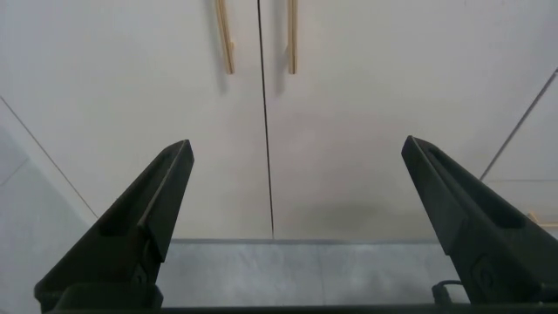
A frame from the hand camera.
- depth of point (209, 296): 72.4cm
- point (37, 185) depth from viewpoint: 51.6cm
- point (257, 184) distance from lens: 54.1cm
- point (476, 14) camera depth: 32.3cm
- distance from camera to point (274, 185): 54.3cm
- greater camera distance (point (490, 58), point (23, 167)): Point (23, 167)
